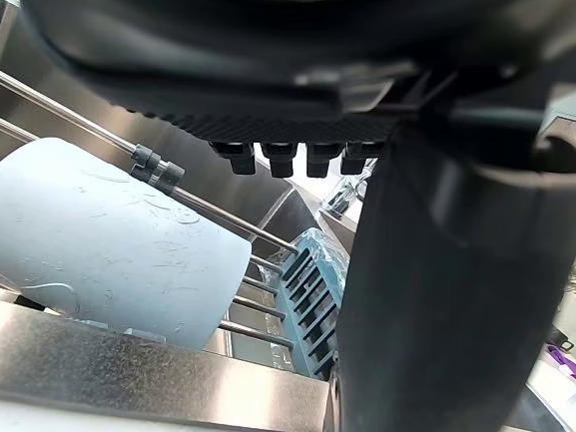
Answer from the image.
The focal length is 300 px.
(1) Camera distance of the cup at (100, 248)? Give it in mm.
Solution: 126 millimeters
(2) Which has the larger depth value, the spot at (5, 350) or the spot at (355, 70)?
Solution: The spot at (5, 350)
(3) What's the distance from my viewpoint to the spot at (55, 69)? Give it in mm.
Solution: 321 millimeters
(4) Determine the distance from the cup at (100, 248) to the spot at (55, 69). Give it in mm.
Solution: 307 millimeters
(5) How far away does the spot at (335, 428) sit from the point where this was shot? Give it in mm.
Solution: 89 millimeters
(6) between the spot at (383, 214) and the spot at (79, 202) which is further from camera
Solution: The spot at (79, 202)
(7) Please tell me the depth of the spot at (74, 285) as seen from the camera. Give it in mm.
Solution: 123 millimeters
